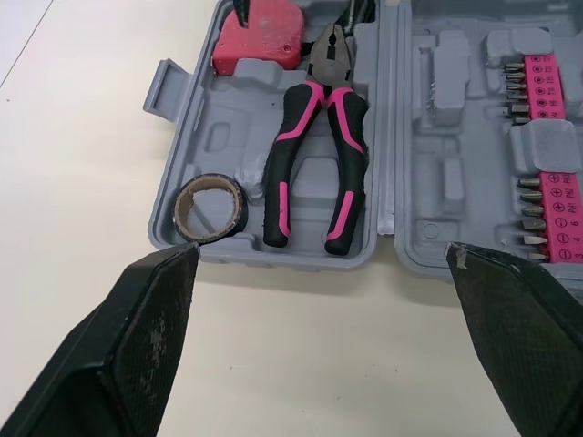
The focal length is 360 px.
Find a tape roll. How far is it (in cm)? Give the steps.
Pixel: (211, 181)
Endpoints: (174, 219), (243, 196)
Span in pixels = √((243 − 174)² + (219 − 196)²) = 73 px
Physical span ≈ 4.0 cm
Depth = focal length × physical span ÷ span in pixels = 360 × 4.0 ÷ 73 = 19.7 cm
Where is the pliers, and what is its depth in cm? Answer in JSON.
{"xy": [329, 67], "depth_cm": 22.1}
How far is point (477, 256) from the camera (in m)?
0.085
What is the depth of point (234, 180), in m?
0.203
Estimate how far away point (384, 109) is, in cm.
20.1
